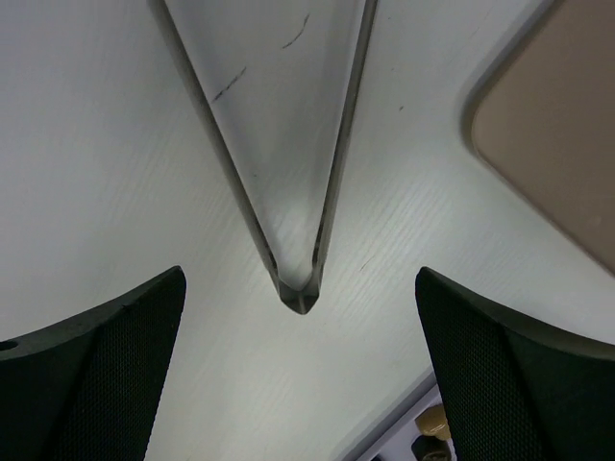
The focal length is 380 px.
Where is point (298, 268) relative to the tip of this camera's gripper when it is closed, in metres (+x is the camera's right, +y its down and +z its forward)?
(-0.003, 0.004, 0.080)

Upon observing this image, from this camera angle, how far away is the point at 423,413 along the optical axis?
0.279 meters

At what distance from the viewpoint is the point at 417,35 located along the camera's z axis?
0.181 m

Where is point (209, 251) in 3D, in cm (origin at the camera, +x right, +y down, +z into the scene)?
(-5.8, 1.1, 22.1)

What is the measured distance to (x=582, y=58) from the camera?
19.0 cm

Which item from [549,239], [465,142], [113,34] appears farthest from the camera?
[549,239]

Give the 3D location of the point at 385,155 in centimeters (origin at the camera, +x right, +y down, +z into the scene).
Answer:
(4.2, -4.2, 20.5)

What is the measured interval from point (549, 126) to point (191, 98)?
19.0 cm

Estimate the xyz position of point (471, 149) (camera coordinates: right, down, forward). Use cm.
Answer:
(8.9, -4.6, 20.5)

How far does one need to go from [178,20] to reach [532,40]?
6.76 inches

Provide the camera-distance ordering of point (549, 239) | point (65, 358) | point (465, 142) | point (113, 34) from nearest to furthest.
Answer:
point (65, 358), point (113, 34), point (465, 142), point (549, 239)

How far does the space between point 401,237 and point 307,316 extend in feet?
0.256

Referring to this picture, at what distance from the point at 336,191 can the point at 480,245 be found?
0.098m

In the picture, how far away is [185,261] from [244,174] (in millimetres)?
65

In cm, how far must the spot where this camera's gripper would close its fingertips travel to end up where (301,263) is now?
7.9

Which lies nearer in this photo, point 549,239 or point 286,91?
point 286,91

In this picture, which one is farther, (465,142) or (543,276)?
(543,276)

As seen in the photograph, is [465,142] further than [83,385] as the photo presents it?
Yes

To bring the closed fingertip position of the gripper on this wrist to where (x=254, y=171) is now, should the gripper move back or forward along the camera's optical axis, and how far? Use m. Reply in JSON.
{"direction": "forward", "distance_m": 0.054}

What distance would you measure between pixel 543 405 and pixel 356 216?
0.504 ft

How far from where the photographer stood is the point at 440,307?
0.411 feet

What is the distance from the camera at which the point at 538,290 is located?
0.248m

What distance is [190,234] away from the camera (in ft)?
0.710

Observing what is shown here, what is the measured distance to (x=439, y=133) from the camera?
0.202 metres

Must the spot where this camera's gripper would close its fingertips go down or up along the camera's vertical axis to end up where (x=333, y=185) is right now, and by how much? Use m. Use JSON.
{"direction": "up", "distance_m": 0.044}

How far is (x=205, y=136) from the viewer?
0.638 feet

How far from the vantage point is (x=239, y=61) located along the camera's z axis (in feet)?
0.594
